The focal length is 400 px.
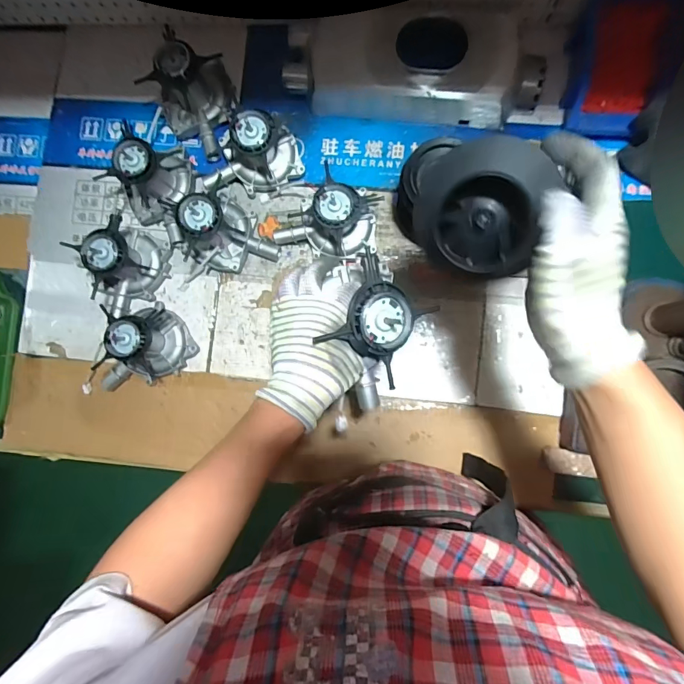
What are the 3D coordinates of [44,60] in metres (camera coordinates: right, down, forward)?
(-0.519, -0.491, 0.701)

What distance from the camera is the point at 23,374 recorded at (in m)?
0.676

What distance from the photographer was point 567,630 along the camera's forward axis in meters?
0.184

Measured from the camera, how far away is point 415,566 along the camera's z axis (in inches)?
9.45

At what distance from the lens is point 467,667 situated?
16.6 cm

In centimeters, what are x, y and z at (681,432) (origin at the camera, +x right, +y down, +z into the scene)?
(21.2, 5.7, 25.1)

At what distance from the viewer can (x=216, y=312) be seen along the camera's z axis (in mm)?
650

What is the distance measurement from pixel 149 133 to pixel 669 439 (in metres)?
0.790

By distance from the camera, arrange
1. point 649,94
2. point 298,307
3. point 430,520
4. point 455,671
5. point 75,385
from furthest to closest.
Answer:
point 75,385, point 649,94, point 298,307, point 430,520, point 455,671

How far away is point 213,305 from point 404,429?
1.192 feet

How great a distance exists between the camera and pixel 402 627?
17.6cm

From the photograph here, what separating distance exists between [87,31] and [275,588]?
2.925 feet

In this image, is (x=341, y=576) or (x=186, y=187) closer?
(x=341, y=576)

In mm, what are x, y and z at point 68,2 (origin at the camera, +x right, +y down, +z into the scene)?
(-442, -549, 648)

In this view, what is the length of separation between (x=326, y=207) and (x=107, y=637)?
0.488 metres

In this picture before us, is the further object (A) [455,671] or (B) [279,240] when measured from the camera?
(B) [279,240]

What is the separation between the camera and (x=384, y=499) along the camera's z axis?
373 millimetres

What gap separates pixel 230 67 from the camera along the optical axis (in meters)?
0.664

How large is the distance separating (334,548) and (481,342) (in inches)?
18.10

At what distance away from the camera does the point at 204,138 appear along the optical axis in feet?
2.104

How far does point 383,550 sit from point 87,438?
0.632 meters

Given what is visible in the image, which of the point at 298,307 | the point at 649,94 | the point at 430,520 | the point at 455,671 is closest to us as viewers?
the point at 455,671
